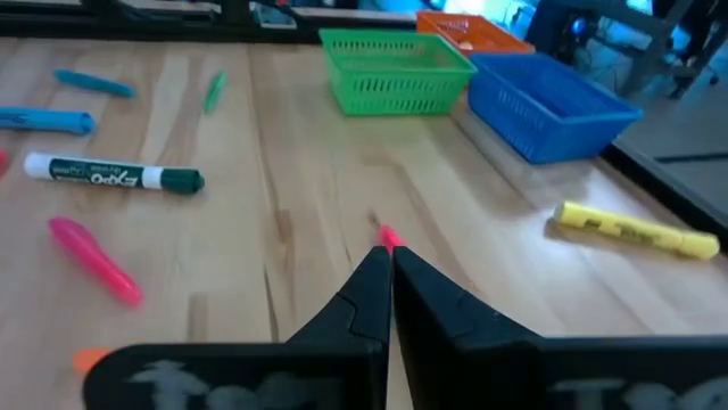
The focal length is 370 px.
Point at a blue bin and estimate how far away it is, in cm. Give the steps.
Location: (521, 98)
Opposite edges: (477, 72), (604, 148)
Apparent size = √((604 − 477)² + (148 − 72)²) = 148 px
Physical size ≈ 15.1 cm
Distance = focal length × physical size ÷ apparent size = 370 × 15.1 ÷ 148 = 37.8 cm
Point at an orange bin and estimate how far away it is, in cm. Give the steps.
Location: (471, 33)
Opposite edges: (418, 30), (519, 40)
Apparent size = √((519 − 418)² + (40 − 30)²) = 101 px
Physical size ≈ 14.1 cm
Distance = focal length × physical size ÷ apparent size = 370 × 14.1 ÷ 101 = 51.7 cm
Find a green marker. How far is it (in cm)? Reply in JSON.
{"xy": [218, 81], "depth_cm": 40.9}
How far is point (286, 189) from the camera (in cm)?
29.4
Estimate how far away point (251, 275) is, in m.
0.230
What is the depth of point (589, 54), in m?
3.161
